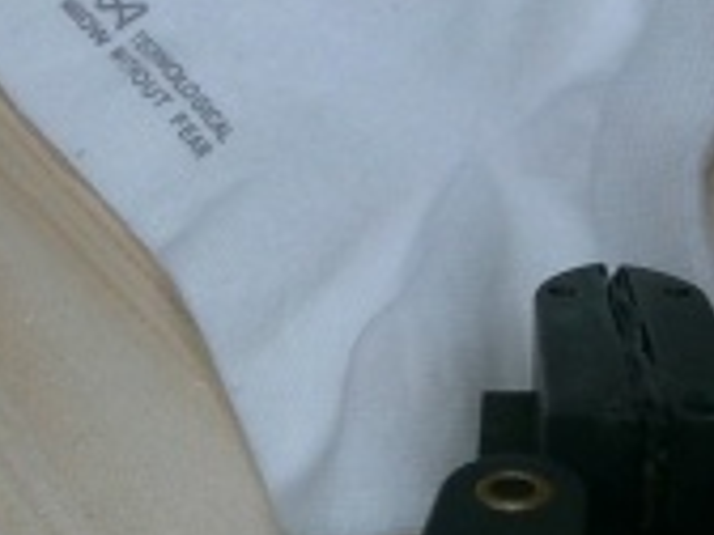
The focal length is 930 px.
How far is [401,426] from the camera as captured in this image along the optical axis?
9.5cm

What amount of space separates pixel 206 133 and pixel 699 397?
0.278ft

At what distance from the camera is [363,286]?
0.11m

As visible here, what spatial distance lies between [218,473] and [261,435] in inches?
0.66

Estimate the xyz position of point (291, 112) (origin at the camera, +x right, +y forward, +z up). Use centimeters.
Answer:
(-0.8, 13.2, 2.1)

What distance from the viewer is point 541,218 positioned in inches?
4.19

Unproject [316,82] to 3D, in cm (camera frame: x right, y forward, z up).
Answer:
(-0.5, 13.4, 2.6)

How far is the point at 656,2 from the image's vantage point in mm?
120

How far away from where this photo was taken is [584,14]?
124 mm

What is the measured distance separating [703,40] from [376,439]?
64 mm

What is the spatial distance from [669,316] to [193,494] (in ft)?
0.22

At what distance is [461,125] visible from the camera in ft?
0.39

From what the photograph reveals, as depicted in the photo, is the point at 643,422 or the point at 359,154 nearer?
the point at 643,422

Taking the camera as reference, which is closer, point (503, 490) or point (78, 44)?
point (503, 490)

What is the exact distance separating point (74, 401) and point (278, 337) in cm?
3.9

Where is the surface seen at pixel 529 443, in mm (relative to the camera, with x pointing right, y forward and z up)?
(15, 78, -15)

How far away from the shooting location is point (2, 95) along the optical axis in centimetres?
16.4

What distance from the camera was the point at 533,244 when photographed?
0.10 m

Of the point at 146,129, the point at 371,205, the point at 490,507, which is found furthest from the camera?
the point at 146,129

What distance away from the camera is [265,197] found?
123mm

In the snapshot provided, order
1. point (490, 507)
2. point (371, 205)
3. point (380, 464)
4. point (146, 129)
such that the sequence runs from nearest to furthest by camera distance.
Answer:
point (490, 507), point (380, 464), point (371, 205), point (146, 129)

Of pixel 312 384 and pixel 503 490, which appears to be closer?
pixel 503 490
